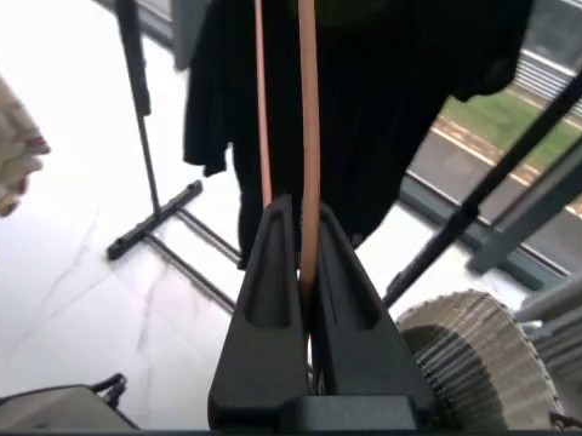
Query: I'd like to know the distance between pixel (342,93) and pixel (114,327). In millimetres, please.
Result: Approx. 917mm
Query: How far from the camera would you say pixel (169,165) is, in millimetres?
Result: Approx. 1439mm
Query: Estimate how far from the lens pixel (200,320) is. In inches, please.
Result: Approx. 45in
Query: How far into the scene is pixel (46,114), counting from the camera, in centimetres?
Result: Approx. 147cm
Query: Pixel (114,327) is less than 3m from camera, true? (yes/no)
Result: Yes
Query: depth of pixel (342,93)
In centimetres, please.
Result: Approx. 56cm
